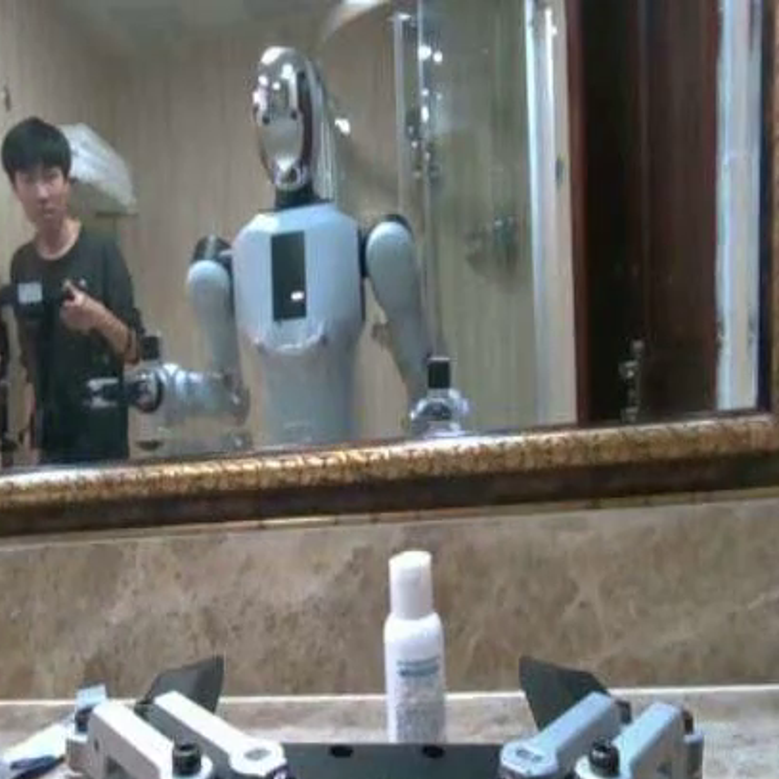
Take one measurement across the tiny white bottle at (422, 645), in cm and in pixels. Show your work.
Real size ≈ 3.8 cm
Edge pixels: (383, 645), (445, 645)
Size in the image = 445 − 383 = 62 px
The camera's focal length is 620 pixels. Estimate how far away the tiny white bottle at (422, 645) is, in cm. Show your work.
Distance = focal length × real size ÷ size in the image = 620 × 3.8 ÷ 62 = 38.0 cm
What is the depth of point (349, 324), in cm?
134.6
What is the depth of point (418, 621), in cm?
39.2
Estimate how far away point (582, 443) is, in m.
0.520
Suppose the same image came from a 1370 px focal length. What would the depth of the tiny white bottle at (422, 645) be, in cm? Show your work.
Distance = focal length × real size ÷ size in the image = 1370 × 3.8 ÷ 62 = 84.0 cm
